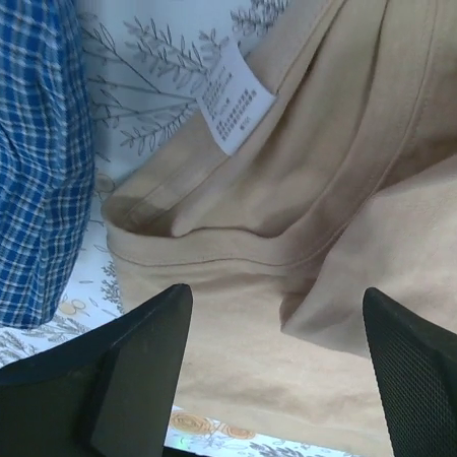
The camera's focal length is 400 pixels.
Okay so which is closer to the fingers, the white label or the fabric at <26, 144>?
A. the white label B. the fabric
A.
